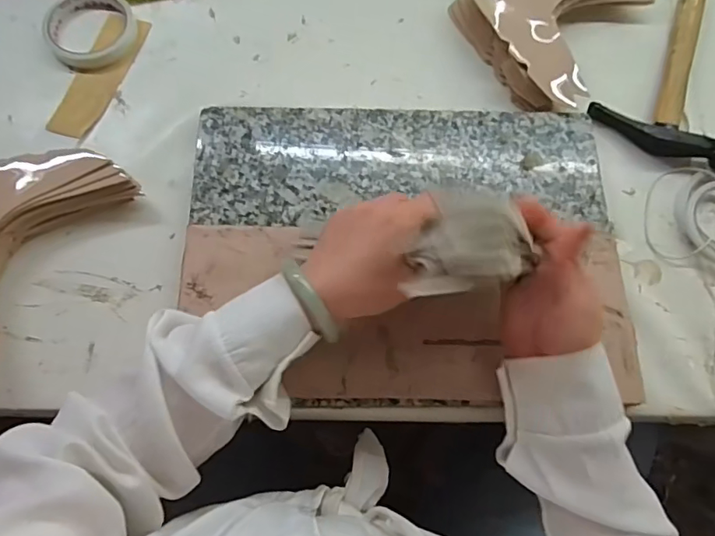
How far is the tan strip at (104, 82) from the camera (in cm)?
51.7
